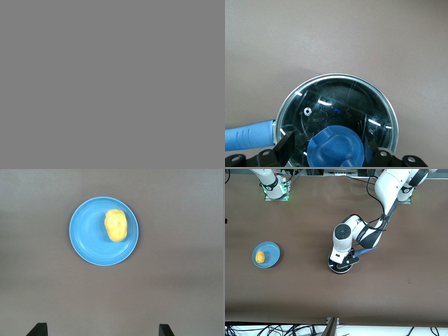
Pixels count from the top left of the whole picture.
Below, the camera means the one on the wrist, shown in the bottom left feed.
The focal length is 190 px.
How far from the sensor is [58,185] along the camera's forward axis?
54.3cm

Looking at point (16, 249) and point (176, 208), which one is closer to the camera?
point (176, 208)

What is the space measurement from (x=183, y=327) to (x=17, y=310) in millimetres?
570

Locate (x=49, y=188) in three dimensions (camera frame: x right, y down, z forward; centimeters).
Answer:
(-17.5, -18.0, 54.6)

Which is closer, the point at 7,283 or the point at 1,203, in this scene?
the point at 1,203

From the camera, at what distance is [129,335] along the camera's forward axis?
64.5cm

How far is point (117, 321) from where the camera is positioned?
0.63m

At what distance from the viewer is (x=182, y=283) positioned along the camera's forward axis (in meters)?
0.59

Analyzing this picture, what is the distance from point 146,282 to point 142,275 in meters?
0.03

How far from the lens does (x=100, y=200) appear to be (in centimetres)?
53.4

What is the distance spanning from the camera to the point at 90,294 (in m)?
0.62

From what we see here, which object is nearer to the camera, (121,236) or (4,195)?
(121,236)

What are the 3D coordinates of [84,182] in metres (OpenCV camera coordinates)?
(-0.076, -0.195, 0.538)

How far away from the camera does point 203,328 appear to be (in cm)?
62.6

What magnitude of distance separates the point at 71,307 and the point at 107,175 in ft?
1.40

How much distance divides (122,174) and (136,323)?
471mm

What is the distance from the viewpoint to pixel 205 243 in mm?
561

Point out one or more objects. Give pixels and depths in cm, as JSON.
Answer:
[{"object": "potato", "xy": [115, 224], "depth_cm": 50.4}]
